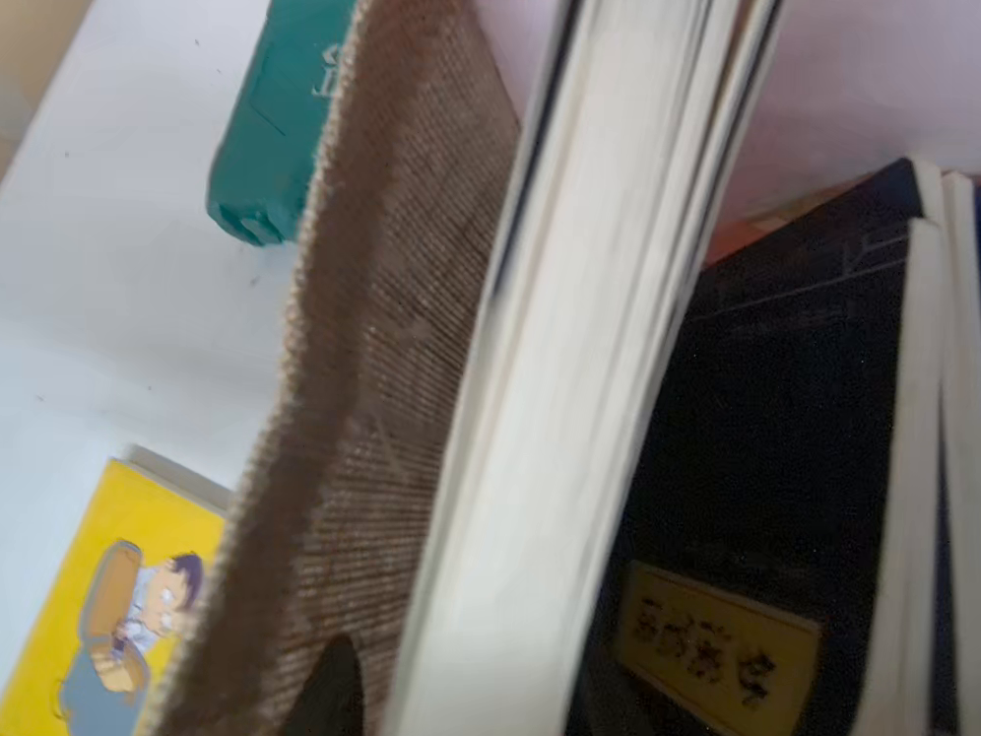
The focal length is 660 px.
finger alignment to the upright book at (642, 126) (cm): right: 2.4 and up: 6.8
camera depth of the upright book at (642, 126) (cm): 8.3
